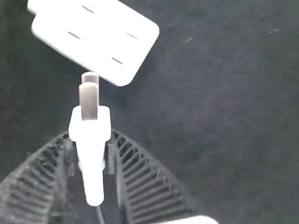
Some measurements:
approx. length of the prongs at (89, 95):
1.9 centimetres
